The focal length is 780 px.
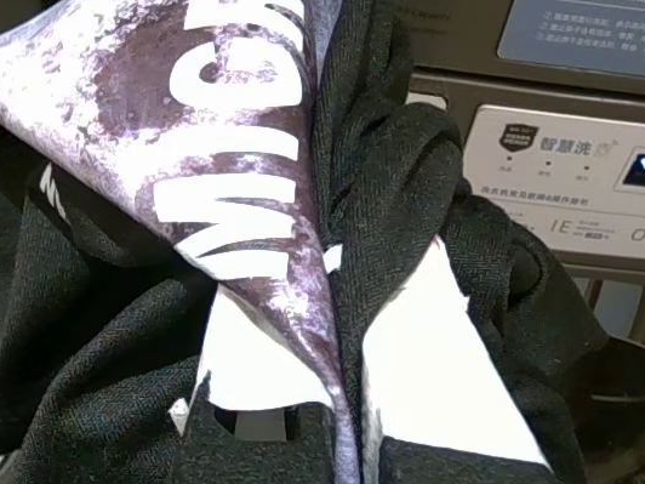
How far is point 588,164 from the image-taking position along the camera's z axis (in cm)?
47.0

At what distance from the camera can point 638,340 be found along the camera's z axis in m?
0.625

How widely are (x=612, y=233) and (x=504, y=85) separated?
0.139 m

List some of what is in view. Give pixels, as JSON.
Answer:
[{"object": "black garment", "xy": [50, 358]}]

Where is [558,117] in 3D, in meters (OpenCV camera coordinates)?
(0.128, -0.069, 0.446)

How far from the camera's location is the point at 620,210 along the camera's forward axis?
0.497m

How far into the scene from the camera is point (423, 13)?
40.2cm

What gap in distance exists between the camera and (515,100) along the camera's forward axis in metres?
0.439

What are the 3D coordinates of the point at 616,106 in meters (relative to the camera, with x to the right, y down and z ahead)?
(0.158, -0.074, 0.442)

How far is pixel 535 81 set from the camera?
430 millimetres

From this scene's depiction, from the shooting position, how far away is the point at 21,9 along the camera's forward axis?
45.6 centimetres

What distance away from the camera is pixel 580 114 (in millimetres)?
446
